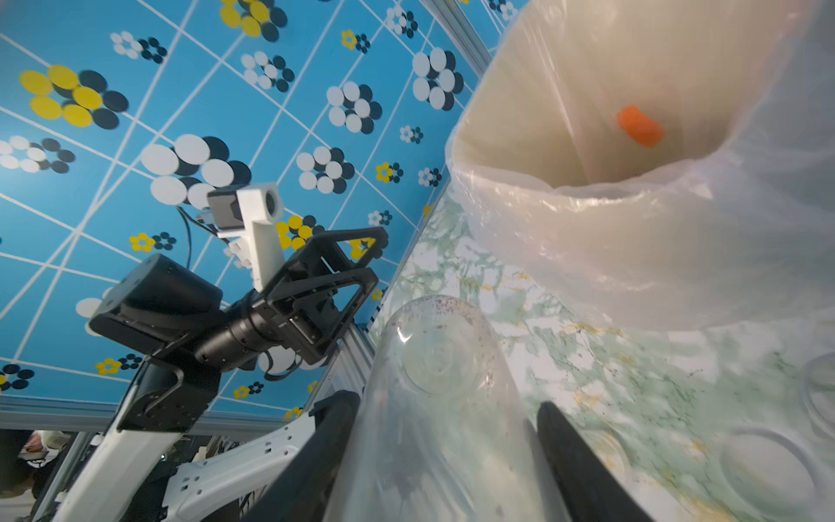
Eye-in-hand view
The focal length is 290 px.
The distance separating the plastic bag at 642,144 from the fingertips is 36.2 cm.
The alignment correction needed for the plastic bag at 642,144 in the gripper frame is 22.6 cm right and 4.7 cm up.
